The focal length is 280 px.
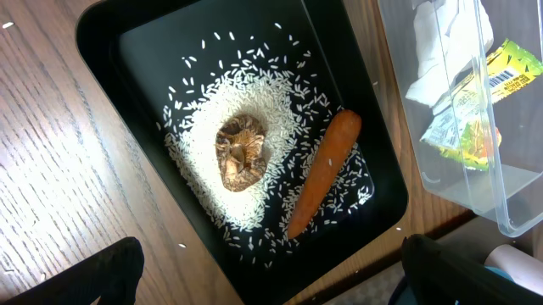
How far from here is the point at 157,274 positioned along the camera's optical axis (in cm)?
25.1

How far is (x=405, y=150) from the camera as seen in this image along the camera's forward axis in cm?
31.5

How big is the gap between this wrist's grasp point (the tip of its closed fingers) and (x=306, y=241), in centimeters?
20.9

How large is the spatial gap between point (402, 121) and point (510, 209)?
0.419ft

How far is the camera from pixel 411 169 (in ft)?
1.060

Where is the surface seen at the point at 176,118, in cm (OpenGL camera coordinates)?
(-8.1, 2.9, -22.8)

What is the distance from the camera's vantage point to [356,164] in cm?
29.4

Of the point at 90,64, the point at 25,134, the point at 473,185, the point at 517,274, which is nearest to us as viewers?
the point at 90,64

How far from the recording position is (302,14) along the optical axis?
24.6cm

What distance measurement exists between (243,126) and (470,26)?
184 millimetres

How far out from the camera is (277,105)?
0.253 m

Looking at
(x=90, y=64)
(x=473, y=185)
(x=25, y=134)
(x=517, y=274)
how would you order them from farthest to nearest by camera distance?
(x=517, y=274) → (x=473, y=185) → (x=25, y=134) → (x=90, y=64)

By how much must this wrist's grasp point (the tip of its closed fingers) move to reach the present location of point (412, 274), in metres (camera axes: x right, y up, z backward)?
(0.047, -0.007, 0.004)

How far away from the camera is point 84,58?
0.172m

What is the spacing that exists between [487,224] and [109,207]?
0.465 metres

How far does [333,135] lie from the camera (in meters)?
0.252

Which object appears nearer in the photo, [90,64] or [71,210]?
[90,64]

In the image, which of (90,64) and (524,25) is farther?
(524,25)

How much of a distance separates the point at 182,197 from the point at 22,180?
0.118 m

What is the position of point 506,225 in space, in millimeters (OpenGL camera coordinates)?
(210, -65, -245)

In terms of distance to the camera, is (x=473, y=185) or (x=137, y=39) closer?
(x=137, y=39)

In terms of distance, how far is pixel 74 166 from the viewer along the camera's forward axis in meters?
0.214

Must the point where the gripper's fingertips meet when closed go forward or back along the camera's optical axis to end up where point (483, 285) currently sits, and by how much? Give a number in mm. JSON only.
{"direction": "back", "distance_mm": 34}

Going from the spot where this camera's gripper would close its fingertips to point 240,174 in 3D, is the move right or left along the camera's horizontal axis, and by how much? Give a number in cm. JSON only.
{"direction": "left", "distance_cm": 2.6}

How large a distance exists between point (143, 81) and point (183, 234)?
0.448 ft

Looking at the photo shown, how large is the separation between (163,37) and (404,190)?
257 mm

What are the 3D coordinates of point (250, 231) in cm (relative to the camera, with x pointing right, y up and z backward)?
(-2.2, -7.6, -26.7)
